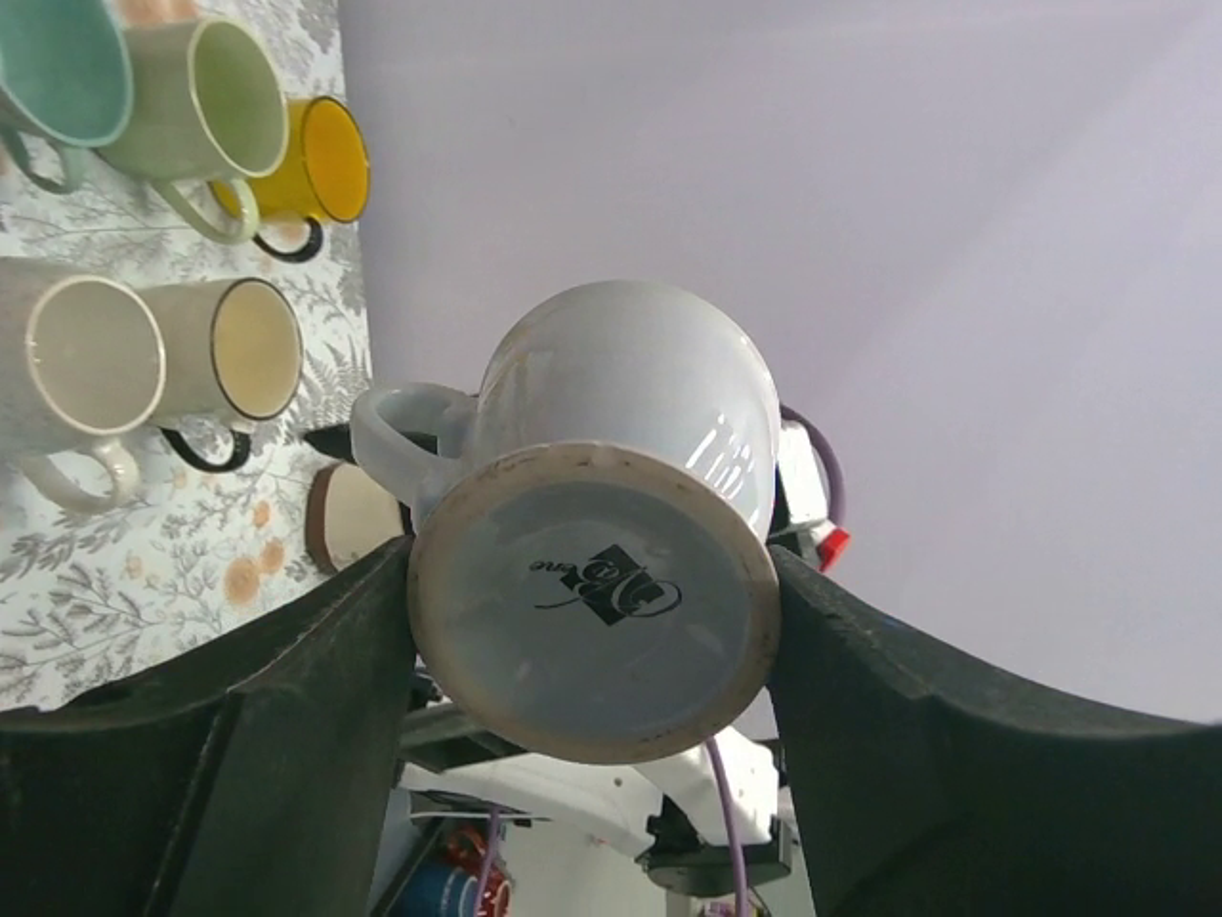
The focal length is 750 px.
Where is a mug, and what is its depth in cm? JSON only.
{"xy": [596, 606], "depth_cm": 13.2}
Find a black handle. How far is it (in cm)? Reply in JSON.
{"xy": [308, 253], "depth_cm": 53.9}
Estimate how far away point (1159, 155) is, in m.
0.600
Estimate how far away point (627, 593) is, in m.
0.130
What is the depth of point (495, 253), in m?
0.753
